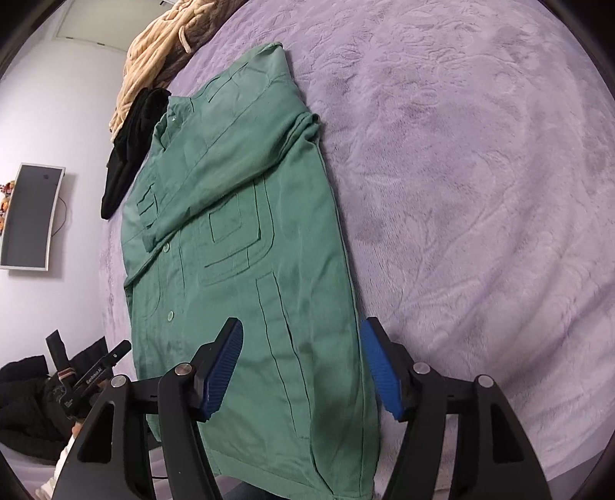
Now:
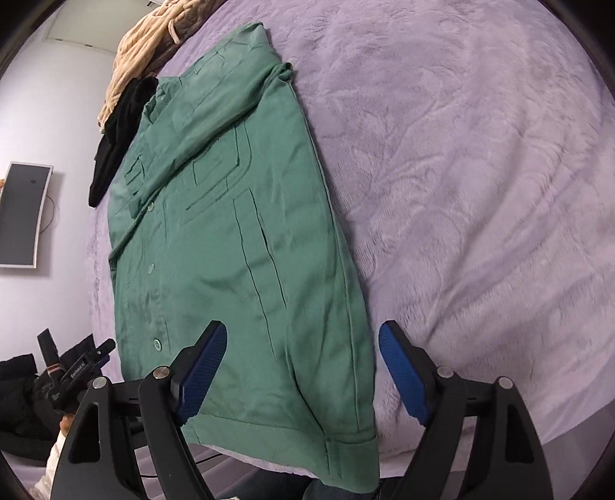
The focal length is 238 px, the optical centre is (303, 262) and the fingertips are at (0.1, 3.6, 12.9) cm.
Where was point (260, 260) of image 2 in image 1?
[285, 354]
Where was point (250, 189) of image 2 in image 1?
[273, 273]
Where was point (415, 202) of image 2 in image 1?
[440, 328]
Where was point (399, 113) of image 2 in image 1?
[442, 222]
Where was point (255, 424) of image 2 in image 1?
[275, 474]
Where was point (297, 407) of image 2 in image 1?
[313, 475]
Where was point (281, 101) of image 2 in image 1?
[308, 175]
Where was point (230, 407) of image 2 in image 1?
[254, 458]
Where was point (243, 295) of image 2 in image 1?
[269, 380]
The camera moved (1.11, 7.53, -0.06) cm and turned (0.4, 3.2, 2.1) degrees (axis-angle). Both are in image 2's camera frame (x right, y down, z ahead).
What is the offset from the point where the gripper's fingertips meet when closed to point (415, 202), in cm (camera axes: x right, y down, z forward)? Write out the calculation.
In image 1: (440, 328)
Lens distortion: too large to triangulate
Depth by eye ≈ 13.0 cm
Right of the camera ≈ 6.8 cm
Down from the camera ≈ -3.6 cm
Offset = (right, down, depth) - fingertips = (6.8, -3.6, 13.0) - (0.1, 3.6, 12.9) = (6.7, -7.2, 0.1) cm
Between the fingers? no
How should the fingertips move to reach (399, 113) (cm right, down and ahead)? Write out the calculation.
In image 1: (442, 222)
Lens distortion: too large to triangulate
Depth by eye ≈ 13.5 cm
Right of the camera ≈ 6.9 cm
Down from the camera ≈ -10.6 cm
Offset = (right, down, depth) - fingertips = (6.9, -10.6, 13.5) - (0.1, 3.6, 12.9) = (6.8, -14.2, 0.6) cm
Between the fingers? no
